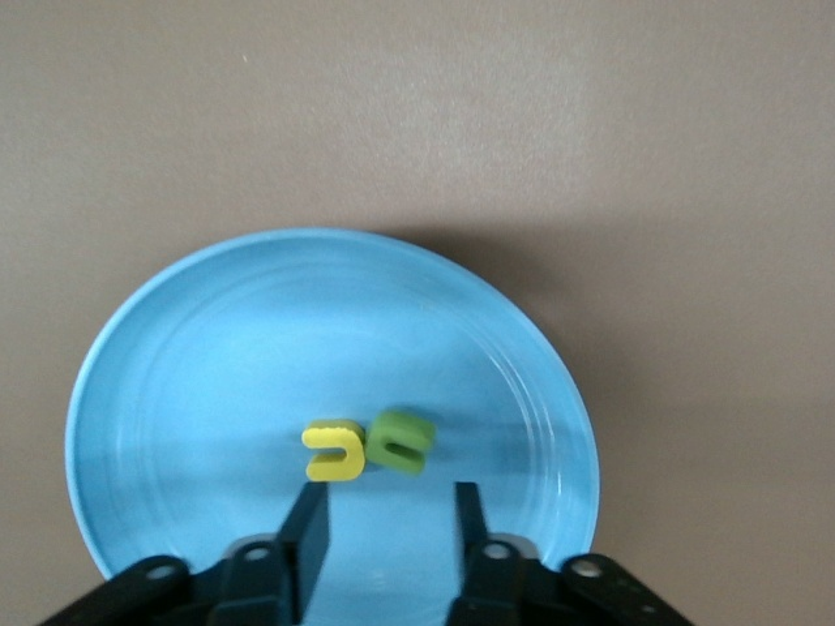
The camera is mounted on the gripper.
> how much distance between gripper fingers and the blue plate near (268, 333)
7.9 centimetres
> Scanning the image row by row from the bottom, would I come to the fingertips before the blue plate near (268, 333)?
yes
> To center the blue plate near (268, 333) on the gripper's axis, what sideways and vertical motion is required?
left: 4.8 centimetres and up: 5.4 centimetres
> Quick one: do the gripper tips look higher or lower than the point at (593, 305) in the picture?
lower
